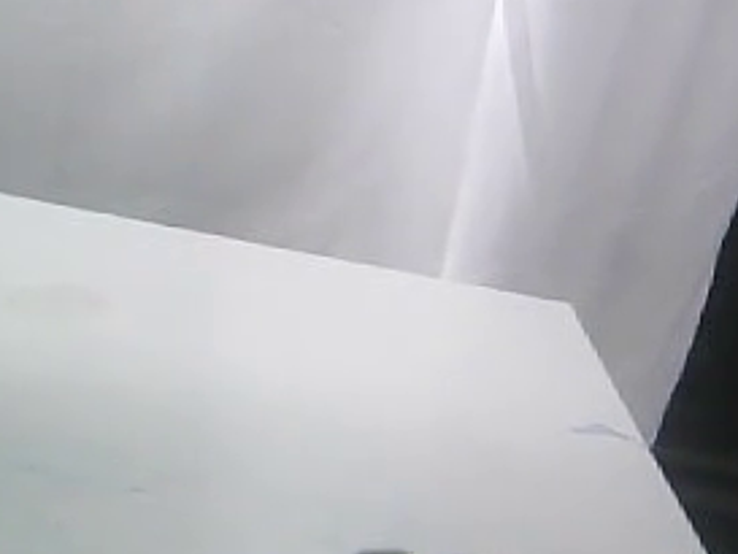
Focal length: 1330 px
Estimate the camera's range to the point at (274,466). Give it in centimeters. Roughly 56.2 cm.
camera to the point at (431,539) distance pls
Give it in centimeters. Roughly 53.7 cm.
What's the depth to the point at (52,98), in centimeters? Roughly 80.4 cm.
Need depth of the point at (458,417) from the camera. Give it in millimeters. Roughly 645 mm.
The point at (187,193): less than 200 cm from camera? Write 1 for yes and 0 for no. 1
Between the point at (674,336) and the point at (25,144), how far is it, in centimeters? Roughly 44.2 cm.
